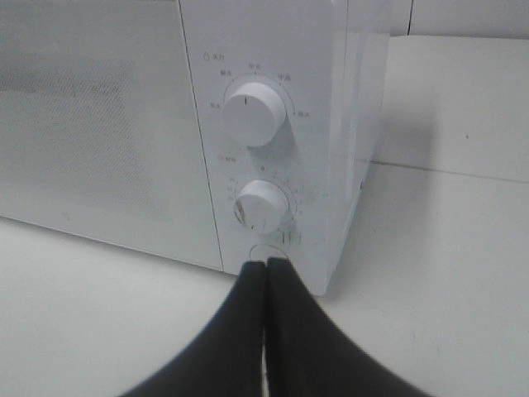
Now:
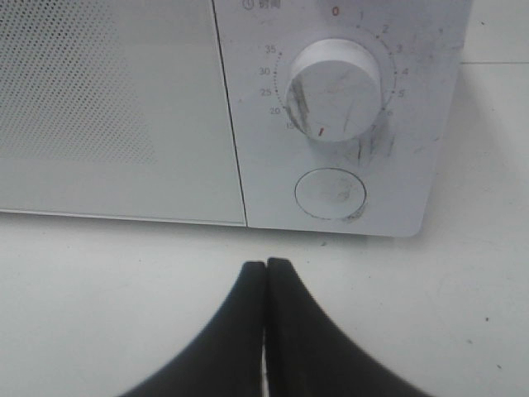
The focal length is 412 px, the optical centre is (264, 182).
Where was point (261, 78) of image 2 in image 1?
[228, 191]
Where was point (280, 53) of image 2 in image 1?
[237, 181]
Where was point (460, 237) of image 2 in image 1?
[364, 303]
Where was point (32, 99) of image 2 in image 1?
[111, 180]
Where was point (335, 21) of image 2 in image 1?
[263, 173]
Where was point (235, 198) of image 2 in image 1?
[216, 253]
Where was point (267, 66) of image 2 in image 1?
[231, 187]
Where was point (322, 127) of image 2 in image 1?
[253, 225]
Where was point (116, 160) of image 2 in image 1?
[151, 219]
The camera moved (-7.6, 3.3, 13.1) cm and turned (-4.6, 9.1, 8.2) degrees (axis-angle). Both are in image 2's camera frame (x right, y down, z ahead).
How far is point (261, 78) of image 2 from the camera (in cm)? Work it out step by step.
Match in image 1: (228, 191)
Lens distortion: small
With the camera's turn undone = (228, 191) rotated by (4.6, -9.1, -8.2) degrees = (160, 168)
Parallax in x = 160 - 261 = -101 px
Pixels from centre = 160 - 264 = -104 px
Depth = (focal length * move right - pixels from centre * move ahead) / parallax = (412 * (-7.6) - (-104) * 13.1) / (-101) = (-3131.2 - (-1362.4)) / (-101) = -1768.8 / (-101) = 17.5 cm
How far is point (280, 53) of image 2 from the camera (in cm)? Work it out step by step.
Match in image 1: (237, 181)
Lens distortion: small
With the camera's turn undone = (237, 181) rotated by (4.6, -9.1, -8.2) degrees = (168, 156)
Parallax in x = 168 - 280 = -112 px
Pixels from centre = 168 - 264 = -96 px
Depth = (focal length * move right - pixels from centre * move ahead) / parallax = (412 * (-7.6) - (-96) * 13.1) / (-112) = (-3131.2 - (-1257.6)) / (-112) = -1873.6 / (-112) = 16.7 cm
